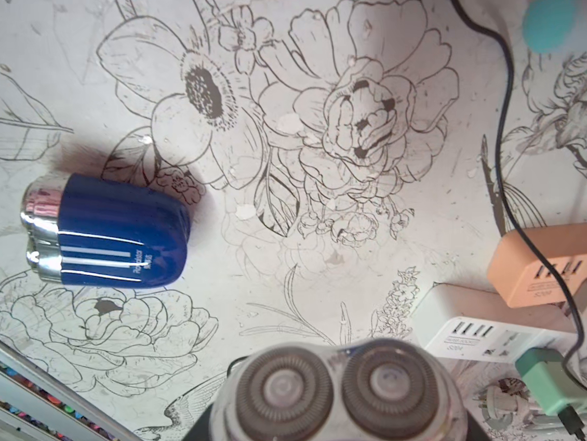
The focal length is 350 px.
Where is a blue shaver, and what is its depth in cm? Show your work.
Pixel: (107, 231)
Edge pixels: (100, 286), (108, 181)
Apparent size = √((108 - 100)² + (286 - 181)²) = 105 px
Real size ≈ 5.0 cm
Distance from the camera = focal length · real size / apparent size = 350 · 5.0 / 105 = 16.7 cm
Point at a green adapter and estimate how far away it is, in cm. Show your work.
Pixel: (558, 394)
Edge pixels: (531, 396), (564, 372)
Apparent size = √((564 - 531)² + (396 - 372)²) = 41 px
Real size ≈ 3.4 cm
Distance from the camera = focal length · real size / apparent size = 350 · 3.4 / 41 = 29.0 cm
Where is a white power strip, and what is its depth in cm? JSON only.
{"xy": [464, 322], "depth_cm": 26.9}
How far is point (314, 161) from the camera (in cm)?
19.8
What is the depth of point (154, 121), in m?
0.169
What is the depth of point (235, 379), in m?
0.073
